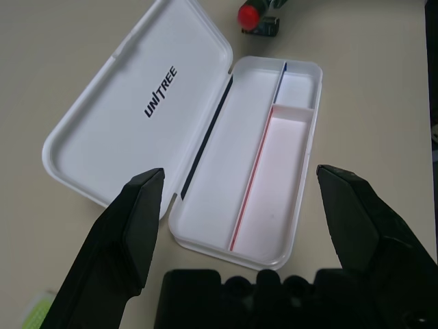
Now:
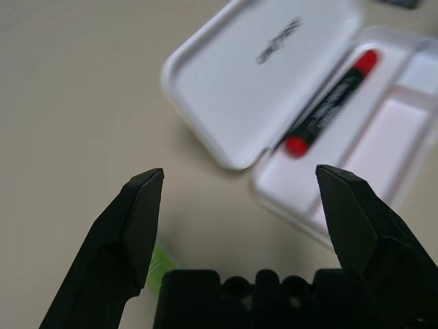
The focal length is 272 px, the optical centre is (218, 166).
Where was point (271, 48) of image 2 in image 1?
[154, 100]
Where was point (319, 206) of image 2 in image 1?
[238, 234]
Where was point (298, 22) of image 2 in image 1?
[174, 72]
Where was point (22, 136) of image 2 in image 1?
out of view
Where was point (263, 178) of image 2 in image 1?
[181, 222]
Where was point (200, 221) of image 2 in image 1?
hidden
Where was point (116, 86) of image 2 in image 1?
[8, 170]
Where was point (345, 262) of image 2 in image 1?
on the gripper
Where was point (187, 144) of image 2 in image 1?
[99, 212]
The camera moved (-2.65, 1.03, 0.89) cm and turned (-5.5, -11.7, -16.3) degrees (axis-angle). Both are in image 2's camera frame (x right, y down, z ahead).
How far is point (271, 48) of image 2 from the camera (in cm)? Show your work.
Same point in image 1: (154, 100)
Lens distortion: small
With the camera's turn undone = (154, 100) rotated by (5.5, 11.7, 16.3) degrees = (234, 66)
Disparity in x = 234 − 271 = -37 px
Pixels from centre = 234 − 218 = 16 px
Depth = (focal length × move right − pixels from centre × move ahead) ÷ disparity = (272 × (-2.65) − 16 × 0.89) ÷ (-37) = (-720.8 − 14.24) ÷ (-37) = -735.04 ÷ (-37) = 19.9 cm
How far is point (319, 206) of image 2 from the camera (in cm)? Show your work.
Same point in image 1: (238, 234)
Lens distortion: small
With the camera's turn undone = (238, 234) rotated by (5.5, 11.7, 16.3) degrees = (277, 219)
Disparity in x = 277 − 319 = -42 px
Pixels from centre = 277 − 218 = 59 px
Depth = (focal length × move right − pixels from centre × move ahead) ÷ disparity = (272 × (-2.65) − 59 × 0.89) ÷ (-42) = (-720.8 − 52.51) ÷ (-42) = -773.31 ÷ (-42) = 18.4 cm
